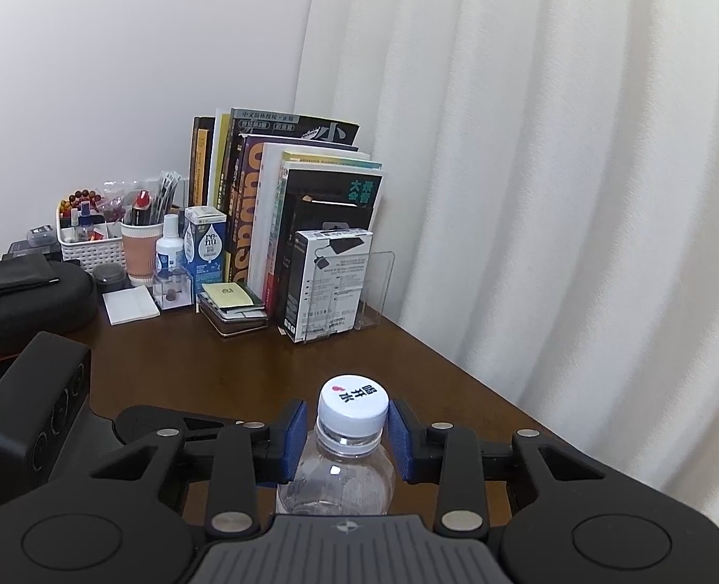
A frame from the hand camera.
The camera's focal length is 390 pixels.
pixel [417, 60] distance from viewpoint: 0.55 m
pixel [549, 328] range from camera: 0.49 m
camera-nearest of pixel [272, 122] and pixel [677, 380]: pixel [677, 380]
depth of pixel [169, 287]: 0.53 m
